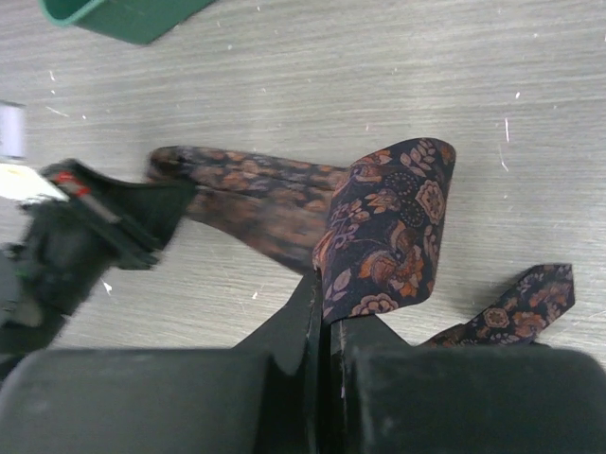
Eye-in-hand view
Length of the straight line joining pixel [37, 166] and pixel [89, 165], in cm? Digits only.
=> 8.4
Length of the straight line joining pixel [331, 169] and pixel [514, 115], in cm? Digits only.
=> 14.3
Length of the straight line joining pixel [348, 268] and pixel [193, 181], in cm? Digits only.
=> 31.4
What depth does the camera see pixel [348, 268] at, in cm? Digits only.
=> 11.4
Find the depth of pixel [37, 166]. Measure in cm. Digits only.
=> 49.8
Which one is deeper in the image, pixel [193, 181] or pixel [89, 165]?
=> pixel [89, 165]
